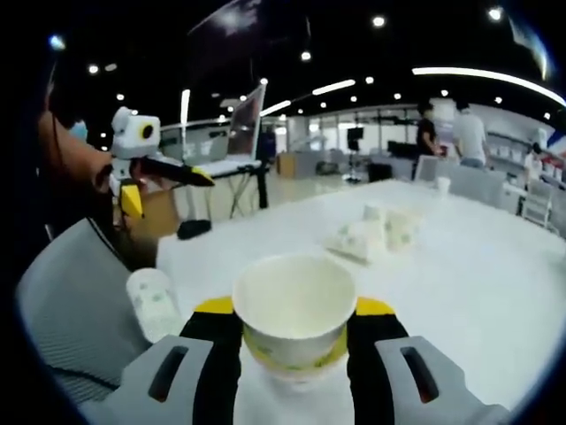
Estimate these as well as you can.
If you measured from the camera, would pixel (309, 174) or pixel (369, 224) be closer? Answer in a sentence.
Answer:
Measured from the camera, the closer of pixel (309, 174) and pixel (369, 224) is pixel (369, 224).
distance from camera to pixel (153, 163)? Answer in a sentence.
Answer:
The estimated depth of pixel (153, 163) from the camera is 26 cm.
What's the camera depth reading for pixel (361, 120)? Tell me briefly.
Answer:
The depth at pixel (361, 120) is 481 cm.
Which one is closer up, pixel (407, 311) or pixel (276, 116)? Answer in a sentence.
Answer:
Pixel (407, 311) and pixel (276, 116) differ in depth, and the closer of them is pixel (407, 311).
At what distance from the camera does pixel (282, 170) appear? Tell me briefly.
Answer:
Pixel (282, 170) has a depth from the camera of 525 cm.
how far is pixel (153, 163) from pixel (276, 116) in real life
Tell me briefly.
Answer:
The Euclidean distance from pixel (276, 116) to pixel (153, 163) measures 572 cm.
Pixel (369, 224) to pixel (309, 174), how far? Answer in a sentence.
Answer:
The vector from pixel (369, 224) to pixel (309, 174) has a length of 511 cm.
